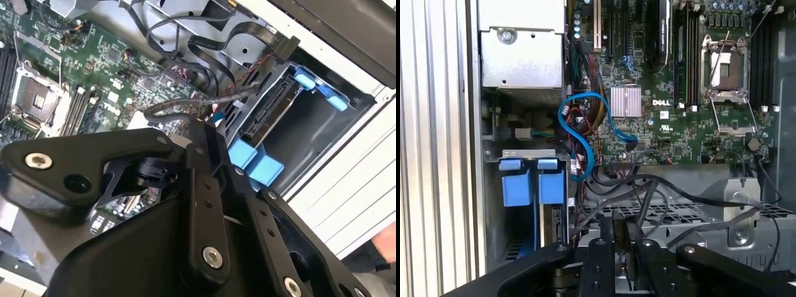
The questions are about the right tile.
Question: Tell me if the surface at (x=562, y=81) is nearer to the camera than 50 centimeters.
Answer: yes

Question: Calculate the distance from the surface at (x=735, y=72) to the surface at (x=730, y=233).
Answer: 238 millimeters

